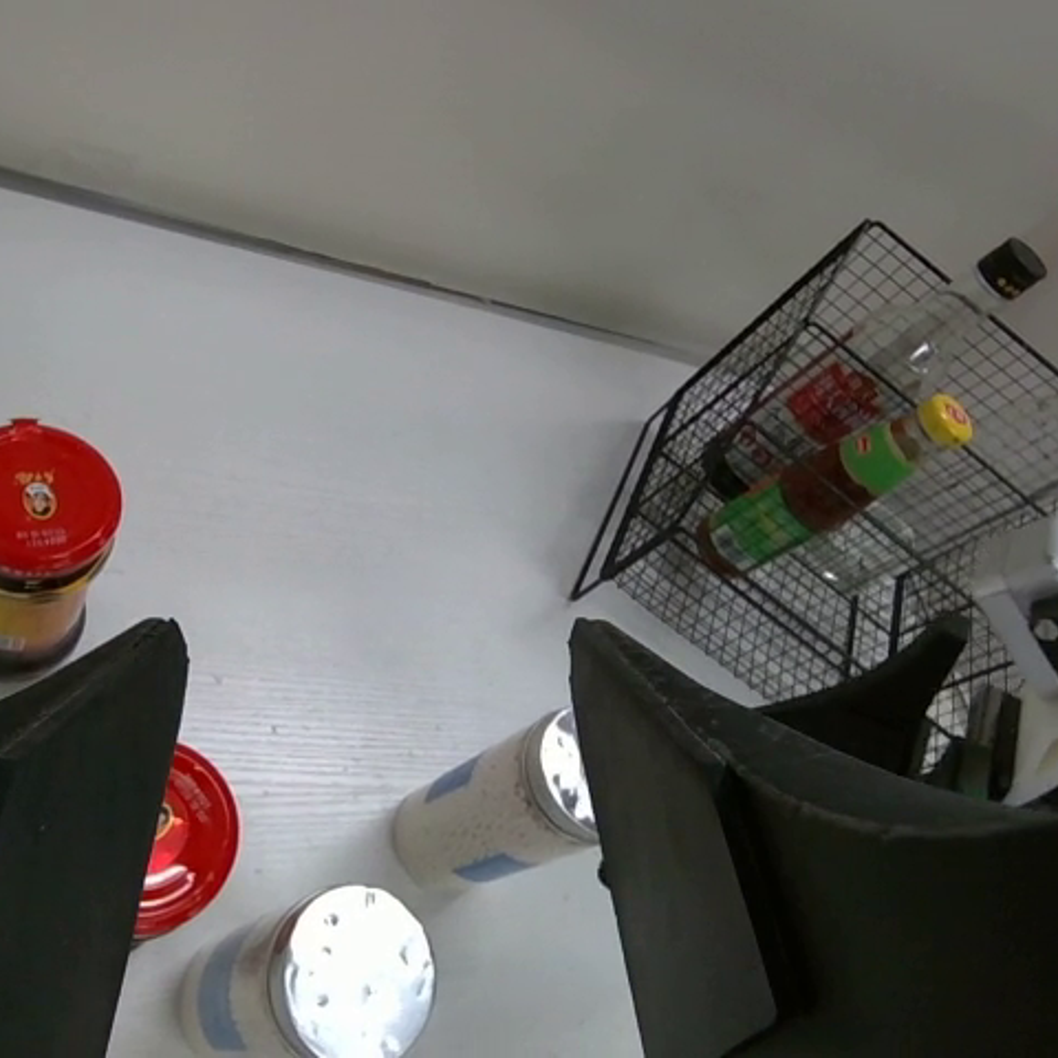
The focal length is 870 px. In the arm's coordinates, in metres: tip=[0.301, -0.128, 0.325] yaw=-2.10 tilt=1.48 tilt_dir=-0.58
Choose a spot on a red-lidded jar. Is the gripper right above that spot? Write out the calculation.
Red-lidded jar: pixel (29, 497)
Where the gripper would land: (105, 924)
Gap right in the picture: about -0.070 m
Gap up in the picture: about 0.126 m
Picture right, in the arm's axes = (cos(yaw), sin(yaw)) = (cos(-2.10), sin(-2.10)) = (-0.505, -0.863)
Picture up, in the arm's axes = (-sin(yaw), cos(yaw)) = (0.863, -0.505)
Move = gap right * picture right + gap up * picture up = -0.070 * (-0.505, -0.863) + 0.126 * (0.863, -0.505) = (0.144, -0.003) m
New position = tip + move = (0.301, -0.128) + (0.144, -0.003) = (0.445, -0.131) m
Distance to move = sqrt(0.144^2 + (-0.003)^2) = 0.144 m
Lined up (within 0.02 m)? 0.144 >= 0.02, so no
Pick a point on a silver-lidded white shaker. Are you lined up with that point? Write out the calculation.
Silver-lidded white shaker: pixel (514, 810)
Where the gripper would land: (105, 924)
Gap right in the picture: about 0.144 m
Gap up in the picture: about 0.037 m
Picture right, in the arm's axes = (cos(yaw), sin(yaw)) = (cos(-2.10), sin(-2.10)) = (-0.505, -0.863)
Picture up, in the arm's axes = (-sin(yaw), cos(yaw)) = (0.863, -0.505)
Move = gap right * picture right + gap up * picture up = 0.144 * (-0.505, -0.863) + 0.037 * (0.863, -0.505) = (-0.041, -0.143) m
New position = tip + move = (0.301, -0.128) + (-0.041, -0.143) = (0.260, -0.271) m
Distance to move = sqrt((-0.041)^2 + (-0.143)^2) = 0.149 m
Lined up (within 0.02 m)? 0.149 >= 0.02, so no
